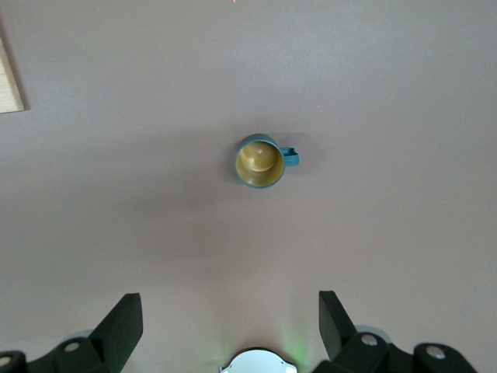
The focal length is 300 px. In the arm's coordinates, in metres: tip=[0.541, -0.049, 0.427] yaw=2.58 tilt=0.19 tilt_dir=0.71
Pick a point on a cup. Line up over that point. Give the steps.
Cup: at (261, 161)
Where the gripper would land: (254, 153)
Error right in the image ≈ 0.014 m
Error up in the image ≈ -0.014 m
Image right, in the arm's axes = (cos(yaw), sin(yaw)) = (cos(2.58), sin(2.58)) = (-0.846, 0.533)
Image up, in the arm's axes = (-sin(yaw), cos(yaw)) = (-0.533, -0.846)
Move = error right * image right + error up * image up = 0.014 * (-0.846, 0.533) + (-0.014) * (-0.533, -0.846) = (-0.004, 0.019) m
New position = tip + move = (0.541, -0.049) + (-0.004, 0.019) = (0.537, -0.030) m
Length of the move = sqrt((-0.004)^2 + 0.019^2) = 0.019 m
Lined up before moving (within 0.02 m)? 0.019 < 0.02, so yes
